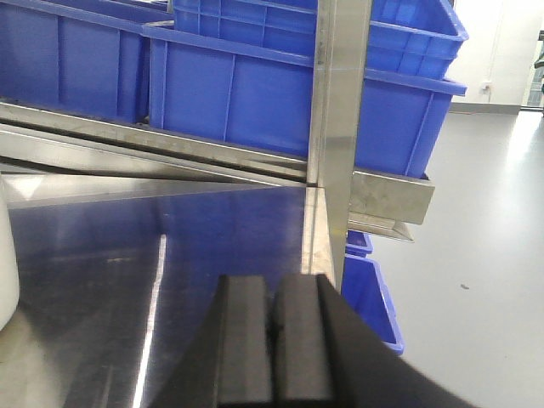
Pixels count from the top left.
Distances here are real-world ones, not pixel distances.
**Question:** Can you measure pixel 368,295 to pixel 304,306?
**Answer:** Close to 49.7 inches.

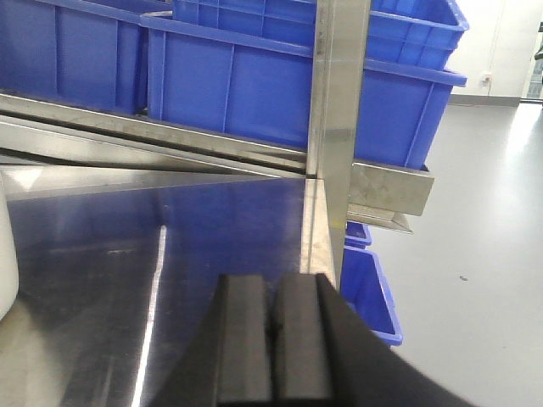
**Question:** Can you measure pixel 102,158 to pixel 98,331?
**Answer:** Close to 14.6 inches.

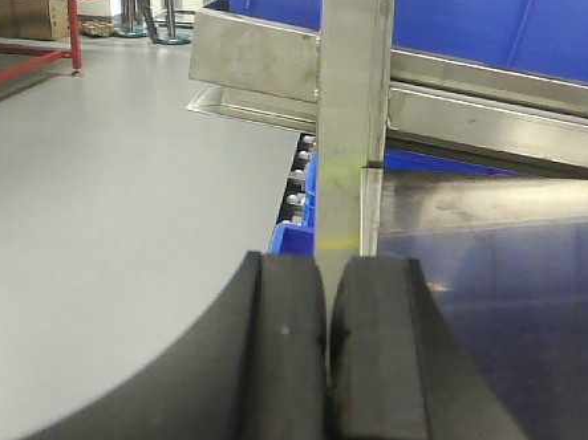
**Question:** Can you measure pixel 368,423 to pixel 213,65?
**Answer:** Close to 22.8 inches.

